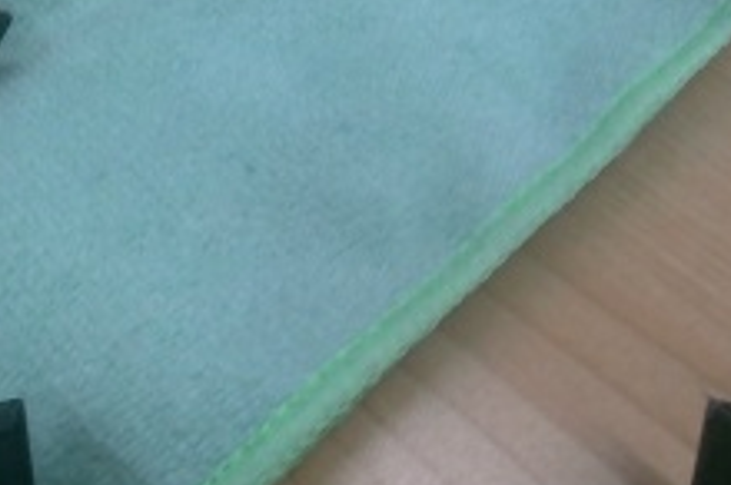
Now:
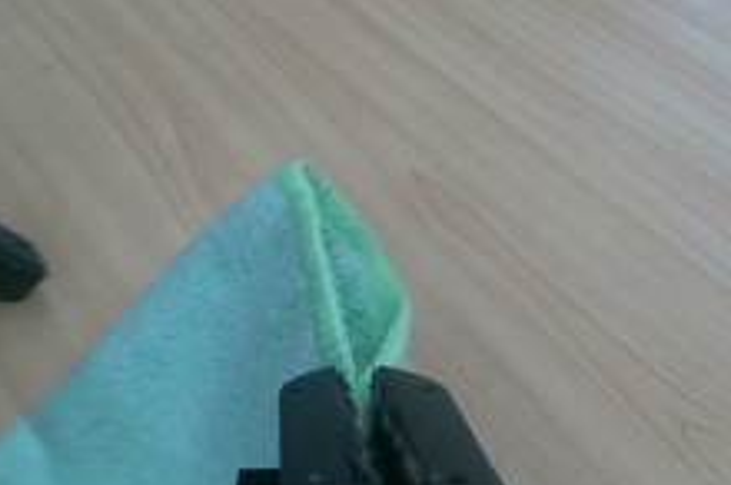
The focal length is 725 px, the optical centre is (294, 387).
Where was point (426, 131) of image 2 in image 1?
out of view
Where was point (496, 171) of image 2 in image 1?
out of view
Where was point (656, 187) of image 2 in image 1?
out of view
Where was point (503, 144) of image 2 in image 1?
out of view
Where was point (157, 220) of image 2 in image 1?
out of view
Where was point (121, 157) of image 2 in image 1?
out of view
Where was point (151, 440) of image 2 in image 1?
out of view
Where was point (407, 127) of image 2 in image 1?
out of view
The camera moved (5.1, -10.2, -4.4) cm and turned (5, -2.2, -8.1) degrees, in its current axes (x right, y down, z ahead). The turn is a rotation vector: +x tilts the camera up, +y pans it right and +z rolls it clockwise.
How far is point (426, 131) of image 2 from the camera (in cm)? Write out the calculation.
Match in image 1: out of view, so can't triangulate
Estimated depth ~ 27.5 cm
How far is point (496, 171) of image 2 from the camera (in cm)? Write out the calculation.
Match in image 1: out of view, so can't triangulate
Estimated depth ~ 26.3 cm
